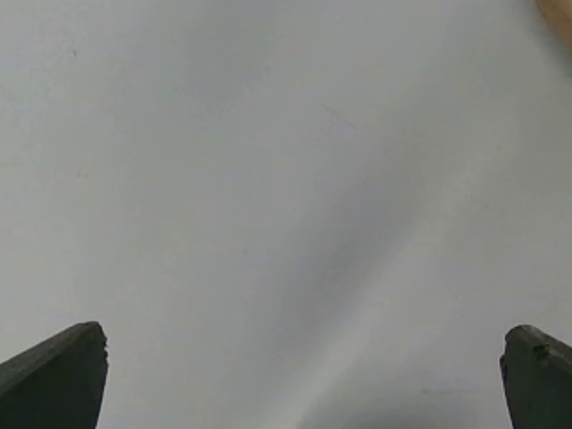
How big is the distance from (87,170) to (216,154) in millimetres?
69

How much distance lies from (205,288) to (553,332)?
18.8 centimetres

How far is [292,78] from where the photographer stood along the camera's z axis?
37.6 centimetres

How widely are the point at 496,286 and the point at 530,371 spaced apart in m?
0.246

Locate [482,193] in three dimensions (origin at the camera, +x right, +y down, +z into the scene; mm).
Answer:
(106, -11, 370)

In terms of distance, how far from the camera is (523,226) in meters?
0.368

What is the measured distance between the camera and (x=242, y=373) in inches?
14.27

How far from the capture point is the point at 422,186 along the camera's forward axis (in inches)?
14.58

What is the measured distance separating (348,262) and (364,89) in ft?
0.306

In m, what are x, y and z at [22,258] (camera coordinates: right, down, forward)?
(-0.140, 0.024, 0.368)

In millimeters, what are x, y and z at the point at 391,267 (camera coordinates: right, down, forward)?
(56, 29, 367)

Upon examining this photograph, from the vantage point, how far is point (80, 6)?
0.380 metres

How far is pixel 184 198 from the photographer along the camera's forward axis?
1.215 feet

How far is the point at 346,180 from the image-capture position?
371 mm

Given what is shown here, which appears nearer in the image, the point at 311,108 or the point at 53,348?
the point at 53,348

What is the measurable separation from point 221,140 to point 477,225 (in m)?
0.144

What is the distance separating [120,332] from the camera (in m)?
0.365

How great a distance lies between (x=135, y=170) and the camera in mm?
372

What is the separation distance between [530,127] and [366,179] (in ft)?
0.307

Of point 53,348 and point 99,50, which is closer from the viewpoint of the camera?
point 53,348
